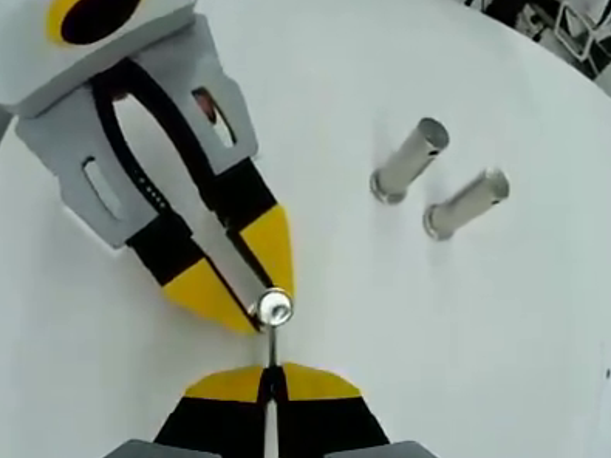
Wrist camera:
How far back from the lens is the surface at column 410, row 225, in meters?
0.207
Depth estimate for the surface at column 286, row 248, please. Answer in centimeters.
13.4
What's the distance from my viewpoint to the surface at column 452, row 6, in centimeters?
33.7
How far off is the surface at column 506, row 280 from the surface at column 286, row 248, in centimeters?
17.8
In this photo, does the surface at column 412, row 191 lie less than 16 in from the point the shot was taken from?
Yes
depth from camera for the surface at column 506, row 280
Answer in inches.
8.2
